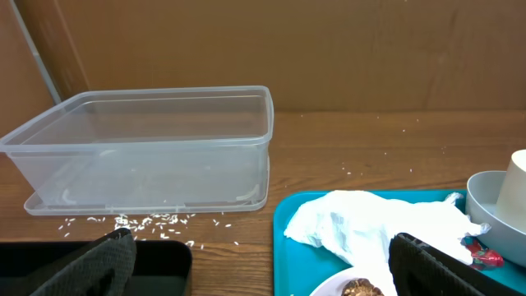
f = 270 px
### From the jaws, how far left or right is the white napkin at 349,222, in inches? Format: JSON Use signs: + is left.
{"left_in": -3.3}

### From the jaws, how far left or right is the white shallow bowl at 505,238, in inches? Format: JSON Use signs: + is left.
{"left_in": -9.0}

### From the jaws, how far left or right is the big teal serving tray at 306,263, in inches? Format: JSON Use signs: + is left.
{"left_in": -1.7}

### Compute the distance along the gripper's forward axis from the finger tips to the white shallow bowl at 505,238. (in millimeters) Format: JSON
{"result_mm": 118}

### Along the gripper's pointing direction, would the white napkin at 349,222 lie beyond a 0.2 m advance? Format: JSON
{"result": false}

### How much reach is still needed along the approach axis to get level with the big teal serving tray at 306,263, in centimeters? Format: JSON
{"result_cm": 12.0}

